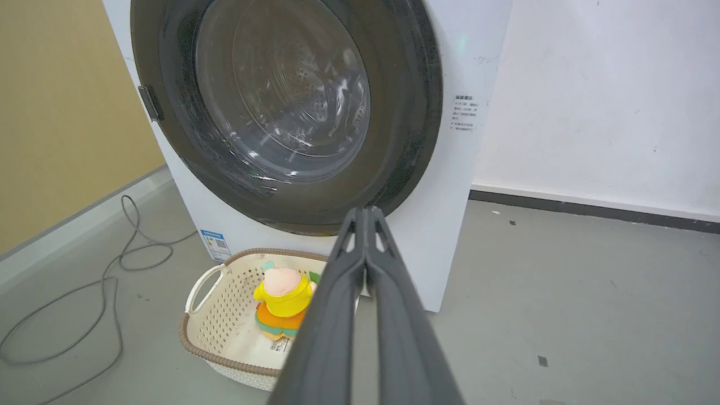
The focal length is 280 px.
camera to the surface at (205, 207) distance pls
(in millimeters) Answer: 644mm.
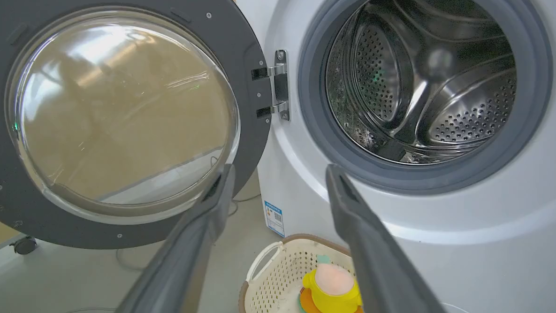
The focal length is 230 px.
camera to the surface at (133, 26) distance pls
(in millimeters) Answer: 304mm.
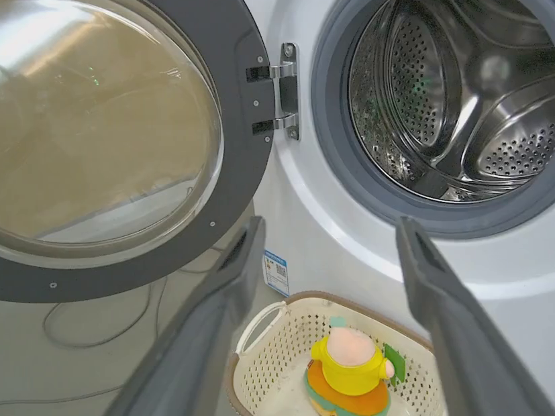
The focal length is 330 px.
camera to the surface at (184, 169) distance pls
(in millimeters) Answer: 438mm.
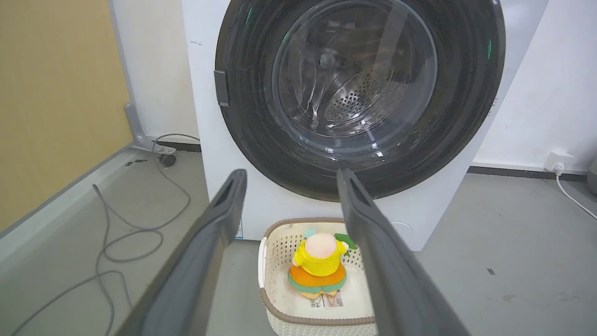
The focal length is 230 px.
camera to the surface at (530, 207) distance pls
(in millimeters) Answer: 929mm.
